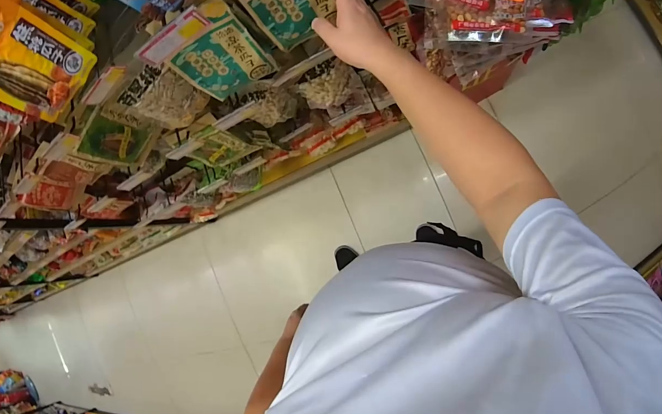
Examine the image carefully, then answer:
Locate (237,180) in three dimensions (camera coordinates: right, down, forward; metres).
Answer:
(-0.332, -0.089, 1.164)

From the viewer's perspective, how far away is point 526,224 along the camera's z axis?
286 mm

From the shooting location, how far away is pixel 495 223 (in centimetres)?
33.8

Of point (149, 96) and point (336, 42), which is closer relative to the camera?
point (336, 42)

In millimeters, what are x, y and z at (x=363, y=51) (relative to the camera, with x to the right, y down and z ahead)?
(43, -192, 385)

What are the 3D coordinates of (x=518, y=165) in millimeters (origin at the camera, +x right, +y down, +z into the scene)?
(205, -39, 324)

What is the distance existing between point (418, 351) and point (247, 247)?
146.9 cm

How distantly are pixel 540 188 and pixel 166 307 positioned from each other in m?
2.089

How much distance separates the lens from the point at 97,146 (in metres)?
0.538

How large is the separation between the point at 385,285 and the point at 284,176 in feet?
3.981

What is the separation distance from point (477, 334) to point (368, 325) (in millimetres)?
127

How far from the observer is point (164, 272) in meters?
1.808

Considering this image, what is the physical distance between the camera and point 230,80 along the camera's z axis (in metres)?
0.519

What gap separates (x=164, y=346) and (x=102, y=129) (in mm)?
2017

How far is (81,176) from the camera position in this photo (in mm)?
632

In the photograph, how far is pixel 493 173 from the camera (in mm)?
332

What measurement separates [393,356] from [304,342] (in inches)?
5.20

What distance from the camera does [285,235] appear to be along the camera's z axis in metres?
1.602

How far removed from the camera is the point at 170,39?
33.2 centimetres
